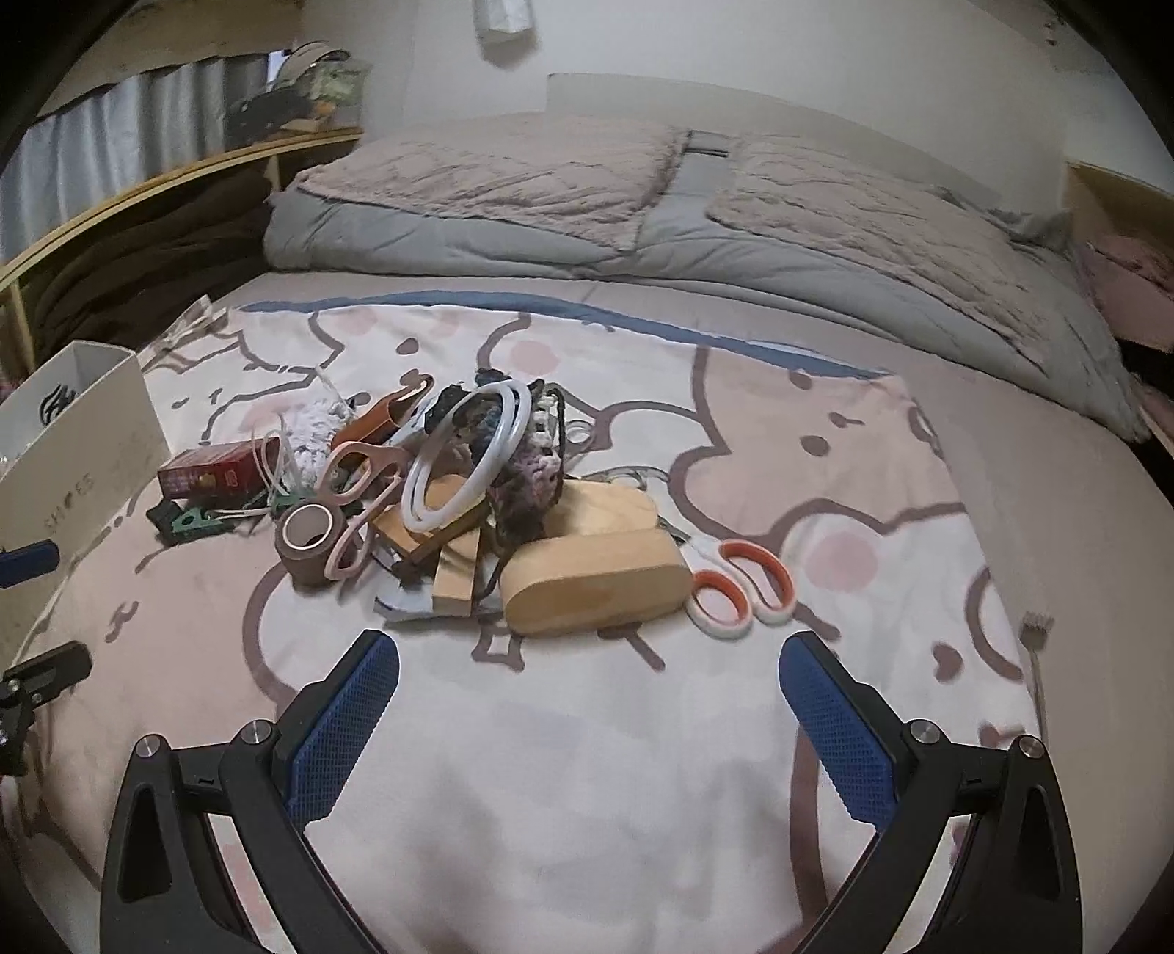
The wooden block seen at (560, 584) measures 4.1cm across.
End to end, the wooden block seen at (560, 584) spans about 7.9cm.
Of the scissors seen at (727, 577) and the wooden block seen at (560, 584), the lower depth value goes to the wooden block.
